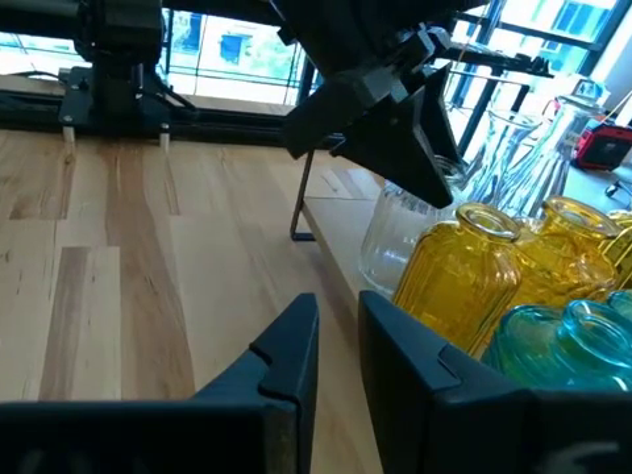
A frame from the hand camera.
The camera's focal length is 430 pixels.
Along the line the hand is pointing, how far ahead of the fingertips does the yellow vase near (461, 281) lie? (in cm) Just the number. 11
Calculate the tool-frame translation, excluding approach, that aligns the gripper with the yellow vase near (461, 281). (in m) right: 0.08, down: 0.05
